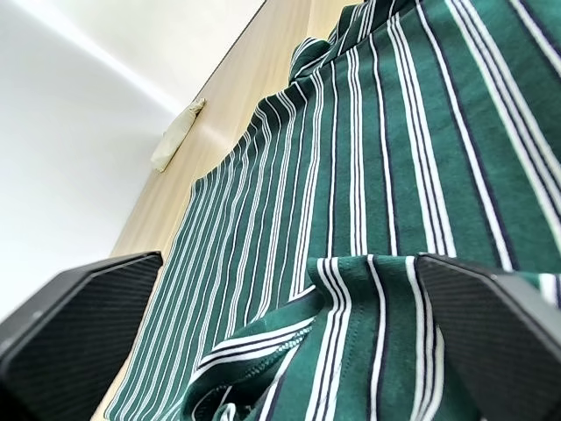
<question>Point to a white wall. Not visible? Then just say "N/A".</question>
<answer><71, 132></answer>
<question>Depth estimate for pixel <336, 296>, please. (in centimeters) Round it. Say it as you would aloud.</question>
<answer>twelve centimetres</answer>
<question>Report the depth value at pixel <463, 342>. (in centimeters) Round it. Say it as you would aloud.</question>
<answer>seven centimetres</answer>
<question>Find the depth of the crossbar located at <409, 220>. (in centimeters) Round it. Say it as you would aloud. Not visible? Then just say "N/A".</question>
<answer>N/A</answer>
